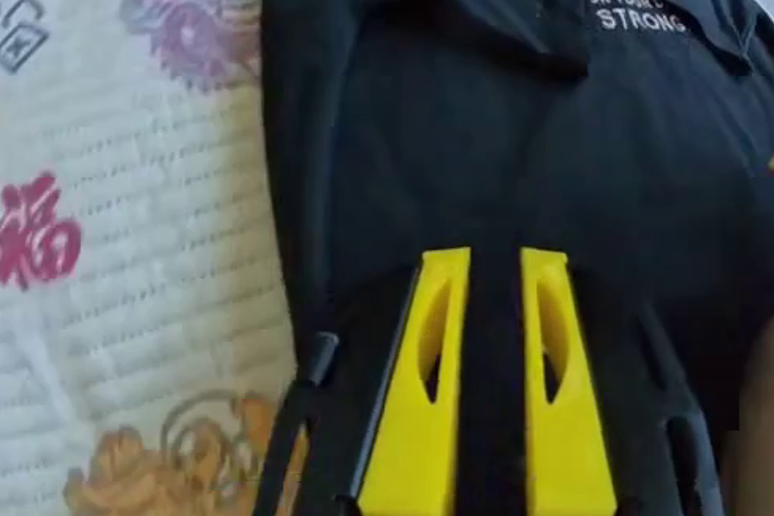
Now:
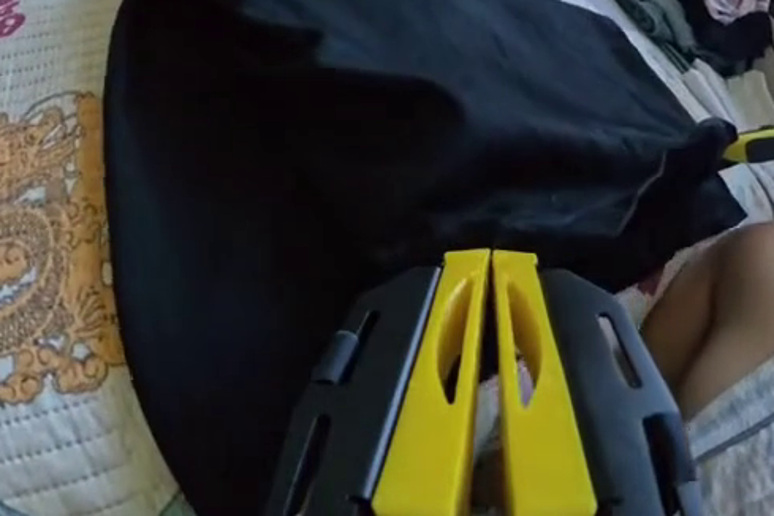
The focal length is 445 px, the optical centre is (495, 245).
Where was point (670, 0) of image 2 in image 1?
out of view
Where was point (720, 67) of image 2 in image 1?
out of view
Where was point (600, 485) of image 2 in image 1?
on the gripper
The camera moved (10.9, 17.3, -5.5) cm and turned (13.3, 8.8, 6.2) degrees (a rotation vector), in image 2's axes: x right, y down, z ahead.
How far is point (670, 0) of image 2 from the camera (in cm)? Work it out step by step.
Match in image 1: out of view, so can't triangulate
Estimated depth ≈ 72.4 cm
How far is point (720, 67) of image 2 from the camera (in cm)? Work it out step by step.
Match in image 1: out of view, so can't triangulate
Estimated depth ≈ 78.7 cm
